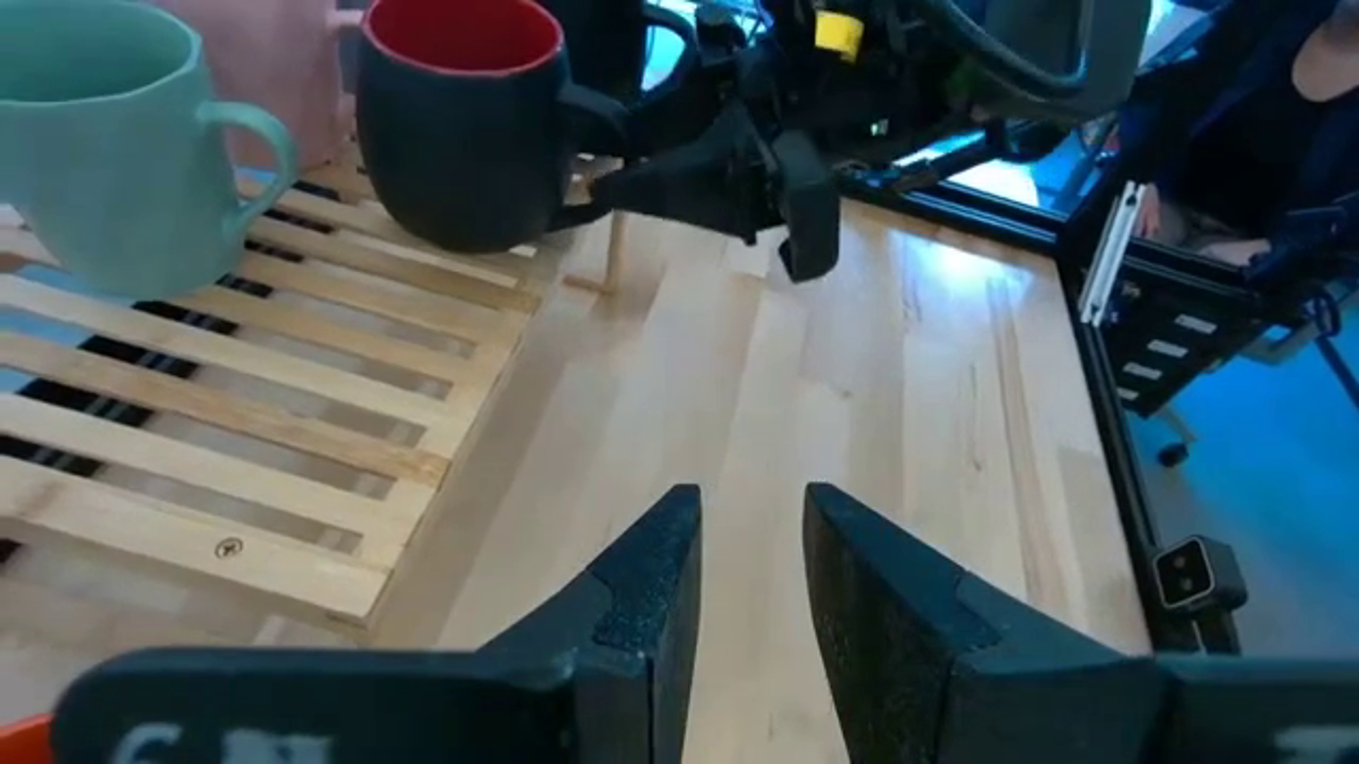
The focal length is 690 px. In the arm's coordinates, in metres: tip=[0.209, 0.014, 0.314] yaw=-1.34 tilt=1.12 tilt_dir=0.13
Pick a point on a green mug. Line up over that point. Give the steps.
Green mug: pixel (107, 130)
Going straight down, the gripper lands: below the image
Gap right in the image ≈ -0.207 m
Gap up in the image ≈ 0.173 m
Image right, in the arm's axes = (cos(yaw), sin(yaw)) = (cos(-1.34), sin(-1.34)) = (0.229, -0.973)
Image up, in the arm's axes = (-sin(yaw), cos(yaw)) = (0.973, 0.229)
Move = gap right · image right + gap up · image up = -0.207 · (0.229, -0.973) + 0.173 · (0.973, 0.229) = (0.121, 0.241) m
Target = tip + move = (0.209, 0.014) + (0.121, 0.241) = (0.330, 0.255) m
Length of the move = √(0.121² + 0.241²) = 0.270 m
Lined up before the move (within 0.02 m)? 0.270 ≥ 0.02, so no
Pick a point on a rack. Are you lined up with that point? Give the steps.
Rack: pixel (234, 404)
Going straight down, the gripper lands: below the image
Gap right in the image ≈ -0.167 m
Gap up in the image ≈ 0.129 m
Image right, in the arm's axes = (cos(yaw), sin(yaw)) = (cos(-1.34), sin(-1.34)) = (0.229, -0.973)
Image up, in the arm's axes = (-sin(yaw), cos(yaw)) = (0.973, 0.229)
Move = gap right · image right + gap up · image up = -0.167 · (0.229, -0.973) + 0.129 · (0.973, 0.229) = (0.087, 0.192) m
Target = tip + move = (0.209, 0.014) + (0.087, 0.192) = (0.296, 0.206) m
Length of the move = √(0.087² + 0.192²) = 0.211 m
Lined up (within 0.02 m)? 0.211 ≥ 0.02, so no
